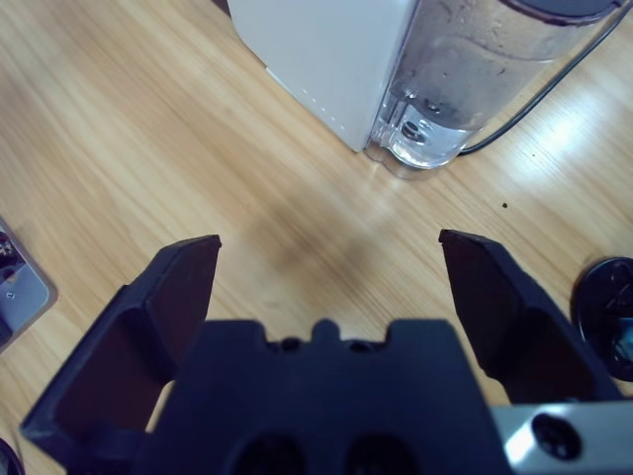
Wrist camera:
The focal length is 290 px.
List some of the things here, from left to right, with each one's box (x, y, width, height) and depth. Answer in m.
1. gray tray: [0, 218, 57, 134]; 0.229 m
2. white coffee machine: [228, 0, 394, 168]; 0.176 m
3. black cable: [459, 0, 174, 156]; 0.324 m
4. round black object: [571, 257, 62, 125]; 0.254 m

